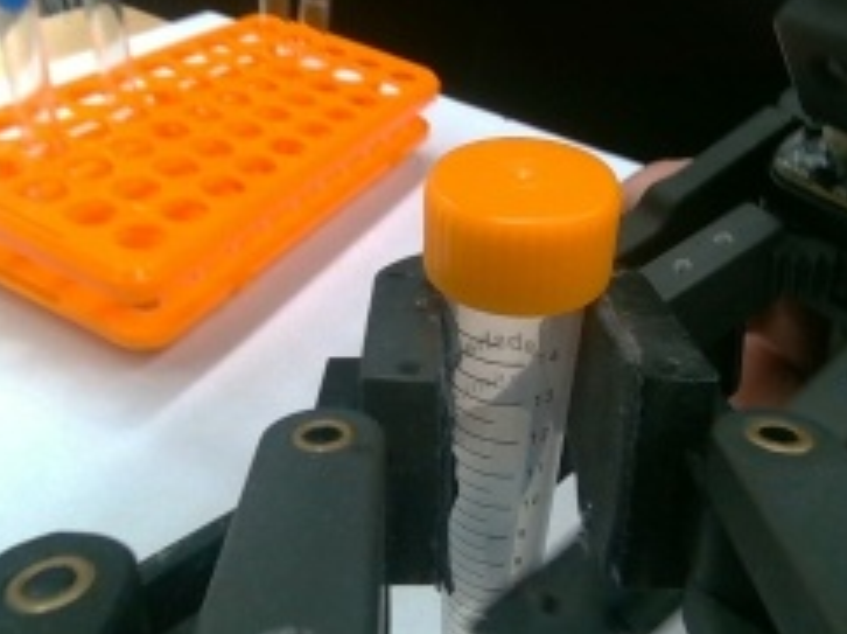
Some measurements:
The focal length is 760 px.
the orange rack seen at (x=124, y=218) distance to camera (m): 0.27
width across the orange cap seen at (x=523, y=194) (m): 0.02
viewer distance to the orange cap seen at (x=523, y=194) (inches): 3
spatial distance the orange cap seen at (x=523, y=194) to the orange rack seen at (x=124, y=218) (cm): 22
